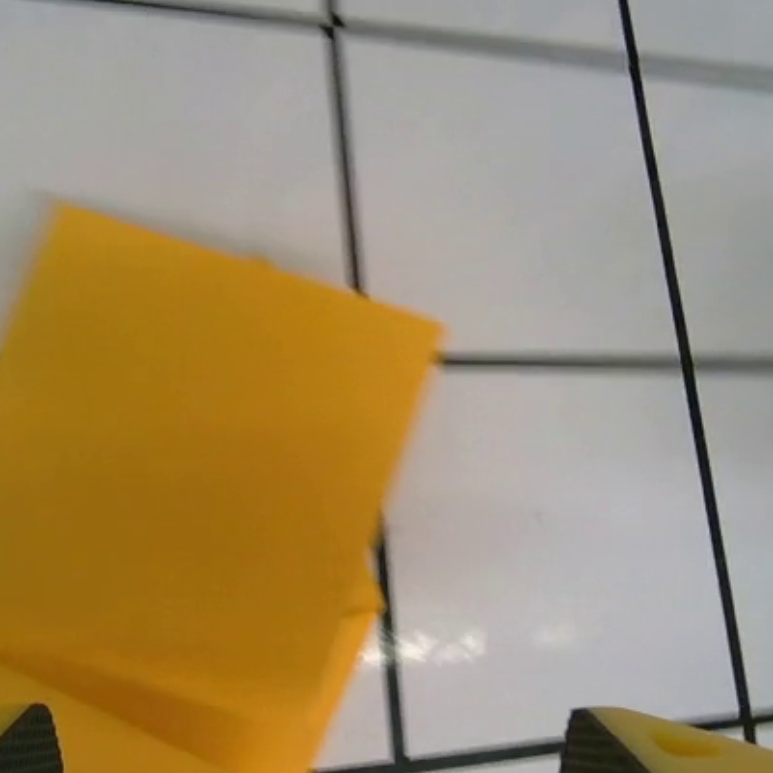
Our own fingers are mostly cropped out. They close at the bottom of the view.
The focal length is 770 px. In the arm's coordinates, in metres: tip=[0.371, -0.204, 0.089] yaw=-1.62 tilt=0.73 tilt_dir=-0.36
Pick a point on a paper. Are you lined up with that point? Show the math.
Paper: at (168, 536)
Spot straight below the gripper: (227, 701)
Gap right in the image ≈ -0.013 m
Gap up in the image ≈ 0.033 m
Image right, in the arm's axes = (cos(yaw), sin(yaw)) = (cos(-1.62), sin(-1.62)) = (-0.049, -0.999)
Image up, in the arm's axes = (-sin(yaw), cos(yaw)) = (0.999, -0.049)
Move = gap right * image right + gap up * image up = -0.013 * (-0.049, -0.999) + 0.033 * (0.999, -0.049) = (0.034, 0.011) m
Goal = tip + move = (0.371, -0.204) + (0.034, 0.011) = (0.405, -0.193) m
Distance to move = sqrt(0.034^2 + 0.011^2) = 0.036 m
Lined up (within 0.02 m)? 0.036 >= 0.02, so no
